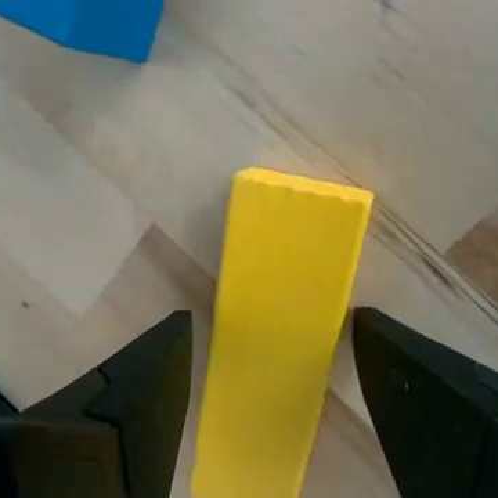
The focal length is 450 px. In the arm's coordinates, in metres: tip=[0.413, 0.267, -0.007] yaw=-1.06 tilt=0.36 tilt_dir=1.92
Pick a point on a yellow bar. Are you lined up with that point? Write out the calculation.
Yellow bar: at (288, 318)
Going straight down, the gripper lands at: (280, 326)
Gap right in the image ≈ 0.004 m
Gap up in the image ≈ 0.008 m
Image right, in the arm's axes = (cos(yaw), sin(yaw)) = (cos(-1.06), sin(-1.06)) = (0.489, -0.872)
Image up, in the arm's axes = (-sin(yaw), cos(yaw)) = (0.872, 0.489)
Move = gap right × image right + gap up × image up = 0.004 × (0.489, -0.872) + 0.008 × (0.872, 0.489) = (0.009, 0.000) m
Goal = tip + move = (0.413, 0.267) + (0.009, 0.000) = (0.422, 0.267) m
Length of the move = √(0.009² + 0.000²) = 0.009 m
Lined up (within 0.02 m)? 0.009 < 0.02, so yes
